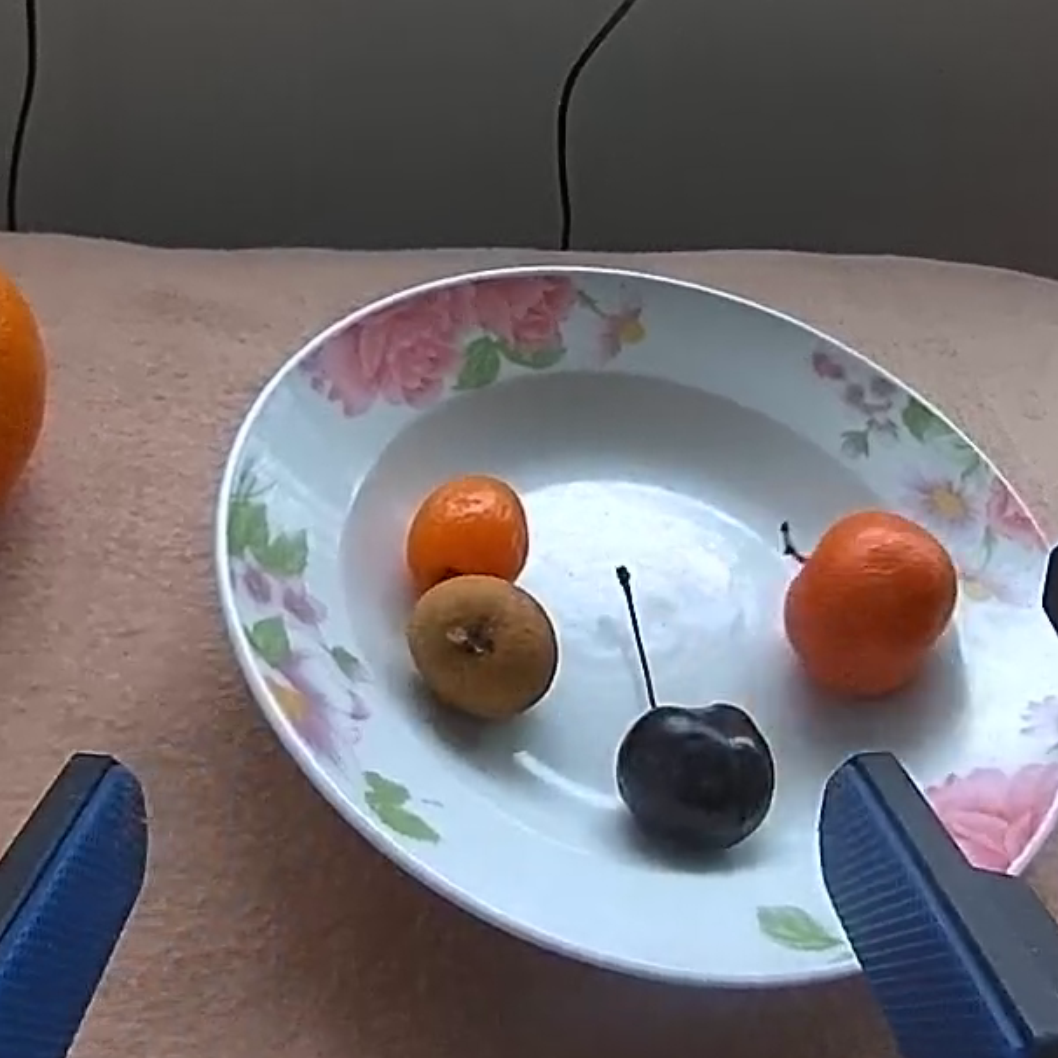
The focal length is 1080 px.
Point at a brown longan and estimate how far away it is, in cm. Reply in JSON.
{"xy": [486, 646], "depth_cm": 18.8}
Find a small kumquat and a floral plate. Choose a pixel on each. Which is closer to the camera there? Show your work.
Small kumquat: at (472, 529), depth ≈ 20.8 cm
Floral plate: at (854, 442), depth ≈ 25.2 cm
Compare the depths: 20.8 < 25.2
Closer to the camera: small kumquat
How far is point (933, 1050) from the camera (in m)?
0.08
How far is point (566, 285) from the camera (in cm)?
26.1
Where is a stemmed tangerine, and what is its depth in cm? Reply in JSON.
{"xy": [868, 603], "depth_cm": 19.8}
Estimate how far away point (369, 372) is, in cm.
23.2
